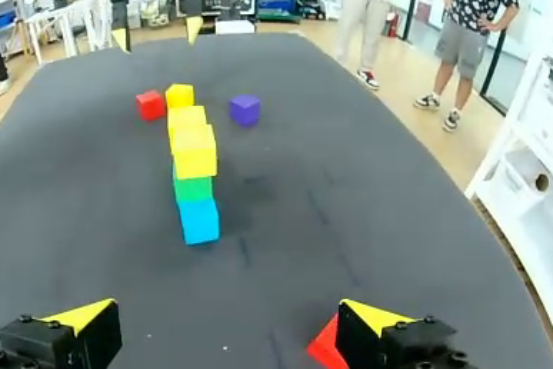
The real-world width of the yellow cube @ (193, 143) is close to 0.031 meters.
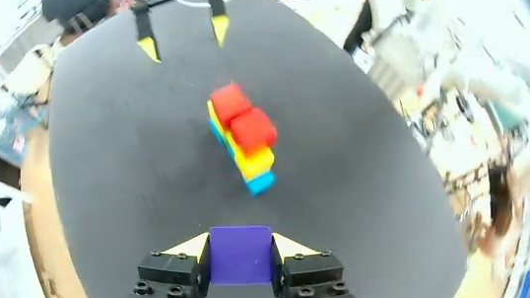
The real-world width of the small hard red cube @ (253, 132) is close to 0.038 meters.
